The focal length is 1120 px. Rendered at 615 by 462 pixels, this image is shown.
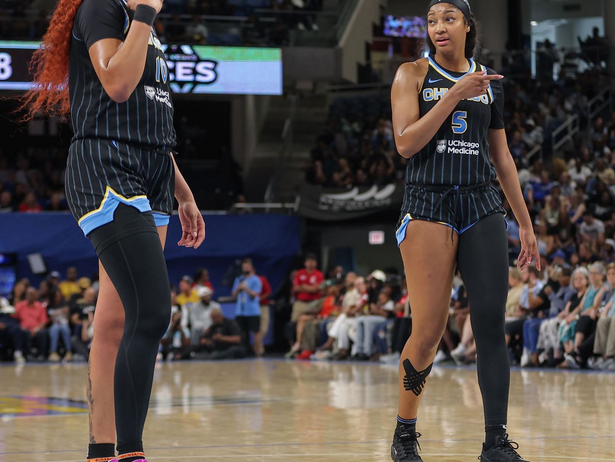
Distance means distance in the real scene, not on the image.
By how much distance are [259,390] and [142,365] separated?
6.40m

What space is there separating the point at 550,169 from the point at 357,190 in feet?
11.1

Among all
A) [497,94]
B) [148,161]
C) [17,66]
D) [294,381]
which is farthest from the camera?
[17,66]

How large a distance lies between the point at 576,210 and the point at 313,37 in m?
6.02

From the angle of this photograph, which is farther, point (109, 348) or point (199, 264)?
point (199, 264)

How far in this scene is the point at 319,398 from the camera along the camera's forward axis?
8.67m

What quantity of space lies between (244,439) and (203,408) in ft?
6.75

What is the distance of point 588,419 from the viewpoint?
6591 mm

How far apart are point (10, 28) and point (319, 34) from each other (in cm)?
536

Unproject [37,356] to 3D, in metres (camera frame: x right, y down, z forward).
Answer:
(-3.96, 1.83, 16.42)

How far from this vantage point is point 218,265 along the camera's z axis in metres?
19.5

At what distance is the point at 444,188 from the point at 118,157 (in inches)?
60.1

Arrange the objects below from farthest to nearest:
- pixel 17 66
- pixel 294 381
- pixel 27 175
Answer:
pixel 27 175
pixel 17 66
pixel 294 381

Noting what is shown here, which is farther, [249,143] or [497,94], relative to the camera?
[249,143]

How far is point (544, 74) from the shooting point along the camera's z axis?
21.9 metres

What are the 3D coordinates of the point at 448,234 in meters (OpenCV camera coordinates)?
(0.57, 0.01, 4.53)

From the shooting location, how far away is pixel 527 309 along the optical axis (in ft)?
44.7

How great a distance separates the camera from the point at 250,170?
23.5 m

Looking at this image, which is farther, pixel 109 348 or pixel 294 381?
pixel 294 381

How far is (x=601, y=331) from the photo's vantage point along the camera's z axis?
1217 centimetres

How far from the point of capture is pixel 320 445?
216 inches

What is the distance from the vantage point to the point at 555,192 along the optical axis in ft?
56.5

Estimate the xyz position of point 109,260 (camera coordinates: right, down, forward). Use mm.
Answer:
(-622, 94, 3514)
